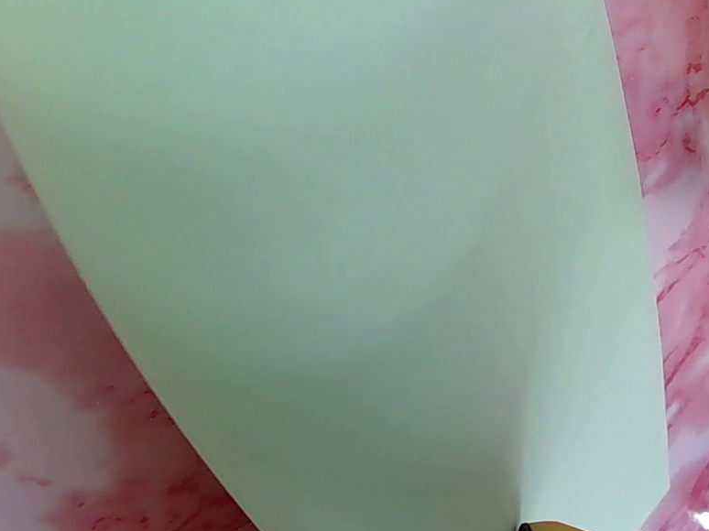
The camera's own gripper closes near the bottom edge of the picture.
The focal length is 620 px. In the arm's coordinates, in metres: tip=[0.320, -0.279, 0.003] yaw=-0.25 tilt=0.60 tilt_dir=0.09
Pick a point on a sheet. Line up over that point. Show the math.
Sheet: pixel (307, 139)
Going straight down, the gripper lands at: (385, 529)
Offset right in the image: about -0.013 m
Offset up in the image: about 0.062 m
Image right, in the arm's axes = (cos(yaw), sin(yaw)) = (cos(-0.25), sin(-0.25)) = (0.969, -0.247)
Image up, in the arm's axes = (-sin(yaw), cos(yaw)) = (0.247, 0.969)
Move = offset right * image right + offset up * image up = -0.013 * (0.969, -0.247) + 0.062 * (0.247, 0.969) = (0.003, 0.063) m
Goal = tip + move = (0.320, -0.279) + (0.003, 0.063) = (0.323, -0.216) m
Length of the move = sqrt(0.003^2 + 0.063^2) = 0.063 m
Lined up before the move (within 0.02 m)? 0.063 >= 0.02, so no
